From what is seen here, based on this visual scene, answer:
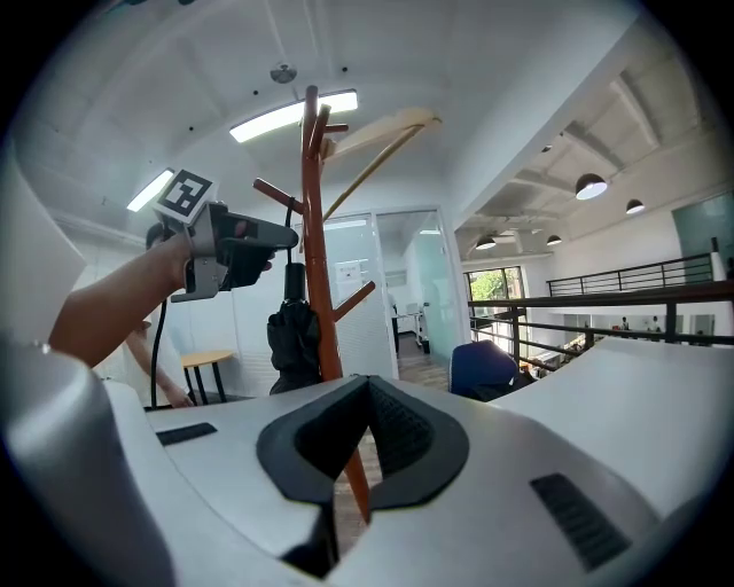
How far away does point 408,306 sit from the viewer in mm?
3939

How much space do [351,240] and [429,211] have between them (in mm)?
1184

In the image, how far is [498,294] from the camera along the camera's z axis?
15.766 ft

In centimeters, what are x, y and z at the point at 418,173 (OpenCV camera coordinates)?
(72.1, -177.9, 222.8)

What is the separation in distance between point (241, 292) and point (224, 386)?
158.5cm

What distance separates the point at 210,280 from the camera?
0.173 meters

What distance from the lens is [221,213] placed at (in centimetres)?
16.4

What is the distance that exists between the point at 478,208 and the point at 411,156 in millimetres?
1338

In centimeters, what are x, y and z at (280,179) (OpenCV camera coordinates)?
(-138.1, -176.7, 222.9)

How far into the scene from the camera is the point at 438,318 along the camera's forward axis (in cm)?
263.2

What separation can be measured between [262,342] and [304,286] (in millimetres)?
2434

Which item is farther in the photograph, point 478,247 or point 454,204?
point 478,247

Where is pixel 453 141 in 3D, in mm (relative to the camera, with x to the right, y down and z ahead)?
(1100, -1987, 1701)

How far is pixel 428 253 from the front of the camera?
2.652 m

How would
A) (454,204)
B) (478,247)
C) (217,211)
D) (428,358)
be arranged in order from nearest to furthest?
1. (217,211)
2. (454,204)
3. (428,358)
4. (478,247)

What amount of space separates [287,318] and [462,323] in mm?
2305

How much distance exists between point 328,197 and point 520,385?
2.775 metres

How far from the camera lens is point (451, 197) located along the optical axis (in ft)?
7.036

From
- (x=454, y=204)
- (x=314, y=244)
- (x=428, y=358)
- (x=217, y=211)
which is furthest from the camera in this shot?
(x=428, y=358)

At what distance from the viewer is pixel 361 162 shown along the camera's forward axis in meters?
2.217

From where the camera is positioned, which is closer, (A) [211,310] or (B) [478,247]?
(A) [211,310]

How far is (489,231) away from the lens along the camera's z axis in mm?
3976

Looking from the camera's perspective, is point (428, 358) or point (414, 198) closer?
point (414, 198)
